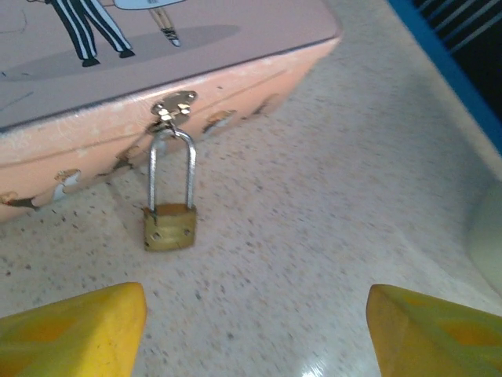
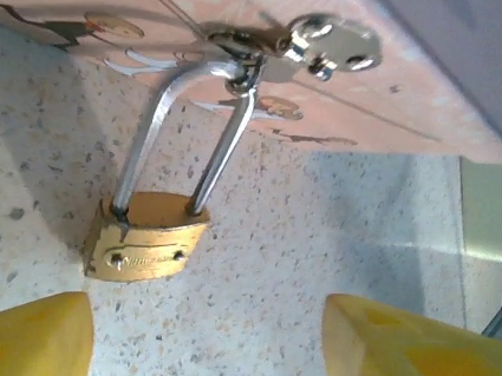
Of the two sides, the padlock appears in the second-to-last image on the left.
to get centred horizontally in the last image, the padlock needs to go right.
